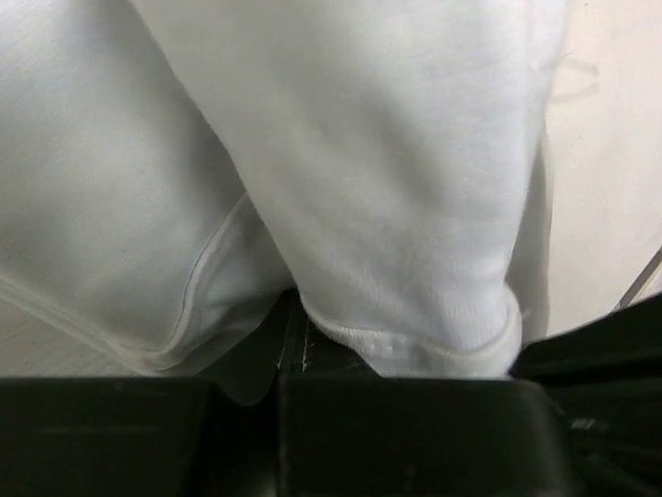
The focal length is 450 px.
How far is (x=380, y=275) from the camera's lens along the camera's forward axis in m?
0.099

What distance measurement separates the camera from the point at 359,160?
0.091m

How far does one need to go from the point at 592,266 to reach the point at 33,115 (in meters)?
0.401

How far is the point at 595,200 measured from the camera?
0.335 meters

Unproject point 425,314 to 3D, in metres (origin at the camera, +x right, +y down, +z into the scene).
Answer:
(0.021, 0.015, 0.100)

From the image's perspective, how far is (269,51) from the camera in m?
0.087

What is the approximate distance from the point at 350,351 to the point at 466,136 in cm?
4.9

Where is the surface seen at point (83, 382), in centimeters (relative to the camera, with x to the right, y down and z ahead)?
(-1.9, 1.0, 3.4)

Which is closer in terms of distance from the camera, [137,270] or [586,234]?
[137,270]

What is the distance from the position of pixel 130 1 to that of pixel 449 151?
74 millimetres

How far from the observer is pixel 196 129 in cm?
11.5

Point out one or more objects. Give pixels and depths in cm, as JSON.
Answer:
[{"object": "clothing", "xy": [362, 143], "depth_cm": 9.0}]

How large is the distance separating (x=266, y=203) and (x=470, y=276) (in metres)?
0.047

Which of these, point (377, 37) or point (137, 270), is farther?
point (137, 270)

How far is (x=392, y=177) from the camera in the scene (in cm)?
9.1

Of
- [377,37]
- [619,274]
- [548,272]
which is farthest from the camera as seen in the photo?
[619,274]

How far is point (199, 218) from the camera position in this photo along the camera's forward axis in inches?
4.85

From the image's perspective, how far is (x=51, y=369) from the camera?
4.08 inches
